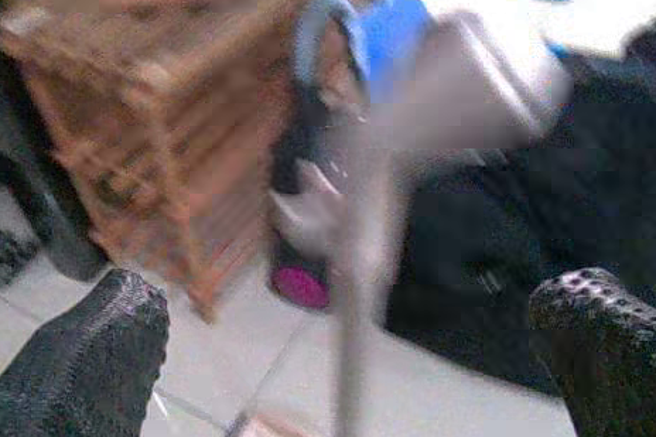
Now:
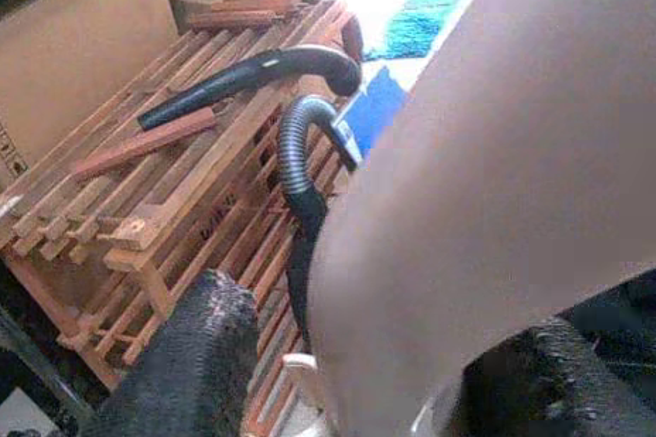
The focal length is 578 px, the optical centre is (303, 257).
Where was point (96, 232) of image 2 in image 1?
[116, 66]
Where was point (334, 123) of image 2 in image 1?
[351, 25]
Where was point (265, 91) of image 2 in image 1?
out of view
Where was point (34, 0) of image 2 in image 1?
out of view
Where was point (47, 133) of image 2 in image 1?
out of view
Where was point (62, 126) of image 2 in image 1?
out of view
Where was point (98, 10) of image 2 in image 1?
out of view
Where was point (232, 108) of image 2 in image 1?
out of view
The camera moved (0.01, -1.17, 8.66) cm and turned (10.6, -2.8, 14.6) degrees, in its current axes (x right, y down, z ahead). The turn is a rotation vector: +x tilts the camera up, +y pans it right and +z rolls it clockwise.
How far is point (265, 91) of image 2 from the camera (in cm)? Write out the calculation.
Match in image 1: out of view, so can't triangulate
Depth: about 70.1 cm
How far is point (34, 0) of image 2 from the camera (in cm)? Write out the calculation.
Match in image 1: out of view, so can't triangulate
Depth: about 70.3 cm
